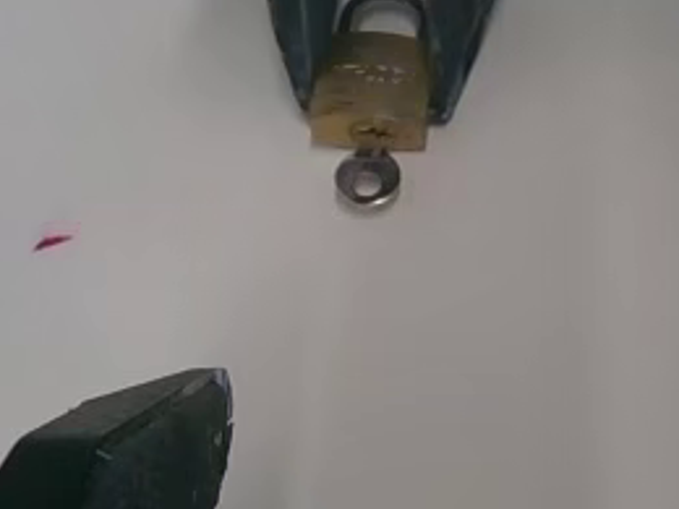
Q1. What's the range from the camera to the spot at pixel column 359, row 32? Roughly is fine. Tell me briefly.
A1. The distance between the lens and the spot at pixel column 359, row 32 is 8 inches.

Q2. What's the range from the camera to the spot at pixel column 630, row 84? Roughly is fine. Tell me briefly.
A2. The distance between the lens and the spot at pixel column 630, row 84 is 8 inches.

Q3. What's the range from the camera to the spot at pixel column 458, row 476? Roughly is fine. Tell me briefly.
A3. The distance between the lens and the spot at pixel column 458, row 476 is 7 inches.

